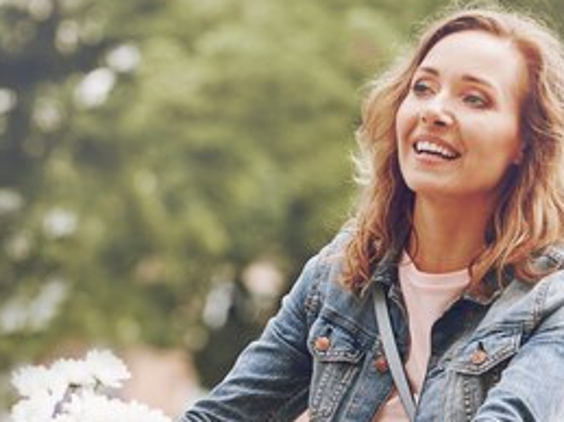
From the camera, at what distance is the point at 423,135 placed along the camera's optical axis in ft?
10.2

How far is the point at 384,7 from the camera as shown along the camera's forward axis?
2681cm

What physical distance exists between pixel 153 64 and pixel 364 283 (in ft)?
74.3

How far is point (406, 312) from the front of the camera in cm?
317

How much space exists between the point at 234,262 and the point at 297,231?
1.01 meters

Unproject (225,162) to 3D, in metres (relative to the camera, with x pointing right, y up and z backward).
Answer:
(-0.66, 0.57, -25.88)

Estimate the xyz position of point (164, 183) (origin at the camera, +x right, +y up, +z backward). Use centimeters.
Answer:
(-137, 32, -2596)

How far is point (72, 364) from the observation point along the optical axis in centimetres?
280

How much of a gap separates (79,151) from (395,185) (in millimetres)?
23425

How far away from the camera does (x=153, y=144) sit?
2601 cm

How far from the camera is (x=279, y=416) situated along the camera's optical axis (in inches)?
131

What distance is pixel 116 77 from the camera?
88.1 feet

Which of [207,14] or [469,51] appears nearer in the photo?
[469,51]

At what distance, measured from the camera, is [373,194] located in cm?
333

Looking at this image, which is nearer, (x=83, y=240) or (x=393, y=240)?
(x=393, y=240)

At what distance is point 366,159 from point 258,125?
22540 millimetres

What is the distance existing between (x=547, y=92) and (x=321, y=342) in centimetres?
48

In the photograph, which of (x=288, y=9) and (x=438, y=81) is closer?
(x=438, y=81)

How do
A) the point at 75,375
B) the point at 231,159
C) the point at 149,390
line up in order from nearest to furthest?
the point at 75,375, the point at 231,159, the point at 149,390

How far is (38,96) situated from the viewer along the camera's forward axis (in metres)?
26.7

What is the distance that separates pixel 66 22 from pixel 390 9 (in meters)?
3.88

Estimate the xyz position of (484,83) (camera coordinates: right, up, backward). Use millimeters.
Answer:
(281, 177, -3123)

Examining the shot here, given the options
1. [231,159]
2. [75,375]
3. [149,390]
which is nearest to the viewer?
[75,375]
